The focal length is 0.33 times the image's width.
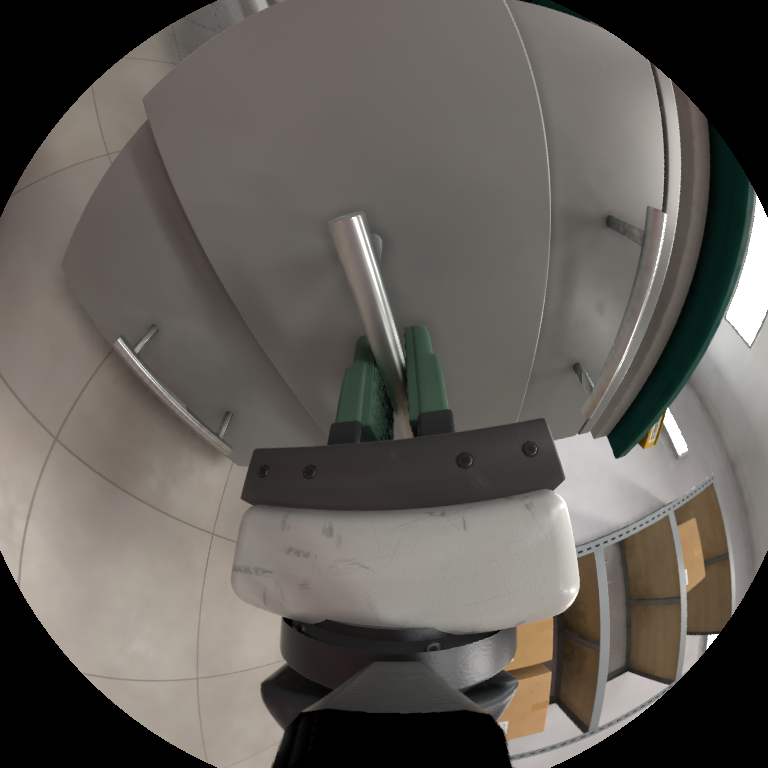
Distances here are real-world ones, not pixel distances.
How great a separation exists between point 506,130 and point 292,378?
0.190m

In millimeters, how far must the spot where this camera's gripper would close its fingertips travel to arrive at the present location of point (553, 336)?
125

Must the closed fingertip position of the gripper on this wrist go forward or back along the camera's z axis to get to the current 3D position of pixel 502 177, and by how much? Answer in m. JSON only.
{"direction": "back", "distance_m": 0.057}

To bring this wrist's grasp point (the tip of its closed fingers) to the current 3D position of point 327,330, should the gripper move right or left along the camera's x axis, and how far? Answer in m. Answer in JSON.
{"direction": "left", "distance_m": 0.040}

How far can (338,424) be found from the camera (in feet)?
0.276

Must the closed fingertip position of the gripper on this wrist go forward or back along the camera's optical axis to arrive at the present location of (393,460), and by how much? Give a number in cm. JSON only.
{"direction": "back", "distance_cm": 6.6}

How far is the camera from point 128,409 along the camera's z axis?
8.45 inches

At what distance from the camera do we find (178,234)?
10.4 cm

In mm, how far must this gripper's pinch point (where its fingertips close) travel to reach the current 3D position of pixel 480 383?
73

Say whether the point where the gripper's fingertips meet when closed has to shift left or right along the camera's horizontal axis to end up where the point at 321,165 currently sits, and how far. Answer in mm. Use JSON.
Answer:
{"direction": "left", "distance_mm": 33}

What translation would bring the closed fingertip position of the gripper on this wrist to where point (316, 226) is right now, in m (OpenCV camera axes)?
(-0.038, -0.057, -0.035)

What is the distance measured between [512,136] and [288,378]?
193 millimetres

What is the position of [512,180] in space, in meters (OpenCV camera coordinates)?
(0.055, -0.087, 0.073)

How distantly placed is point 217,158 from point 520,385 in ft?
0.757

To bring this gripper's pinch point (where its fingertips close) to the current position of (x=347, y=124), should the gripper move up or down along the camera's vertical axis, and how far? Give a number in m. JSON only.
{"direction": "up", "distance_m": 0.088}

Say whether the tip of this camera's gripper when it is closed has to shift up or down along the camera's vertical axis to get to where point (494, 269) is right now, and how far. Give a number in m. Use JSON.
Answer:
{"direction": "up", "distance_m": 0.043}

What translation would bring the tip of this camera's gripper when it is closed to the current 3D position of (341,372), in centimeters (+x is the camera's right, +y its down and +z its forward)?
(-3.6, 0.6, 3.5)

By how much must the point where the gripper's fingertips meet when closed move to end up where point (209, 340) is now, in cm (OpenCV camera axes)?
(-15.1, -2.2, 4.1)

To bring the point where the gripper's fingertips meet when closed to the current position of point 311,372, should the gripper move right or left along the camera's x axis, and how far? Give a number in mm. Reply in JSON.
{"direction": "left", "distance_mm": 57}

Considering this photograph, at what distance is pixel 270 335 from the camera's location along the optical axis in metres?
0.143
